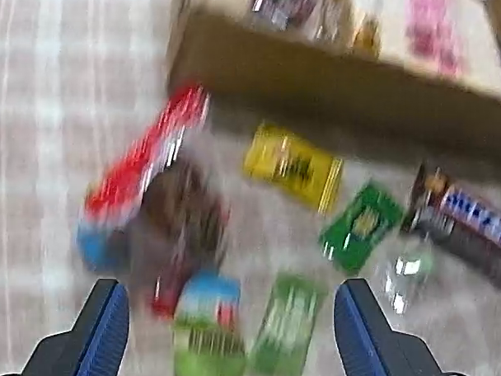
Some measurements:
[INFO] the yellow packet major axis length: 4.8 cm.
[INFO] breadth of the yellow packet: 2.6 cm.
